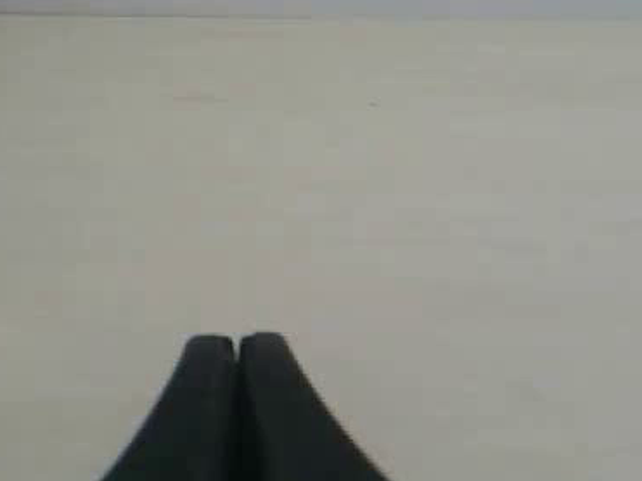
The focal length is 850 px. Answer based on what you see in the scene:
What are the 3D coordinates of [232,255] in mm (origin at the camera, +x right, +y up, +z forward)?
(-44, -8, 429)

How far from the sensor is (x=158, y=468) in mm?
83

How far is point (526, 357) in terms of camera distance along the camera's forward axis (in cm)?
38.8

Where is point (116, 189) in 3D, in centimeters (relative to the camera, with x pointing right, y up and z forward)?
(-11.4, 2.8, 46.8)

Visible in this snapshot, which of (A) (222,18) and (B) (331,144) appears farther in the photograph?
(A) (222,18)

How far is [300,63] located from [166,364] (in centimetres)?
30.3

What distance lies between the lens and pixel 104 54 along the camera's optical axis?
0.603 meters

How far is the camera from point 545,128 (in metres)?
0.550

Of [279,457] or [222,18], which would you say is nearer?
[279,457]

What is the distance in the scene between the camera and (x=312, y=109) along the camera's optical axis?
1.811ft

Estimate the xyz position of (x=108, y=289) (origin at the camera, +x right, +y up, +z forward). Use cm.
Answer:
(-10.1, -2.4, 40.3)

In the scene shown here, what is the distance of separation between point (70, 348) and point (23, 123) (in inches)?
8.08

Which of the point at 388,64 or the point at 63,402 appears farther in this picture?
the point at 388,64

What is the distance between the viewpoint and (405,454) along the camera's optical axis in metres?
0.342

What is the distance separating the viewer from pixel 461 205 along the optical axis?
1.566ft

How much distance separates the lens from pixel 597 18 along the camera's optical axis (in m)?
0.680

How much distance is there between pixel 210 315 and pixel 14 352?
3.45 inches

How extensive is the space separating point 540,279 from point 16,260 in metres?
0.257

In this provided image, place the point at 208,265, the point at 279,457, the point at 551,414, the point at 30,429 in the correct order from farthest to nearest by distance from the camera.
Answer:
1. the point at 208,265
2. the point at 551,414
3. the point at 30,429
4. the point at 279,457

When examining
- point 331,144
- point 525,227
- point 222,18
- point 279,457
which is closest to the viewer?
point 279,457

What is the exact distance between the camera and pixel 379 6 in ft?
2.179

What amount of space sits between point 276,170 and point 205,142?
53 mm

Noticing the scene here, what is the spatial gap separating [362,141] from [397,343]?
6.79 inches
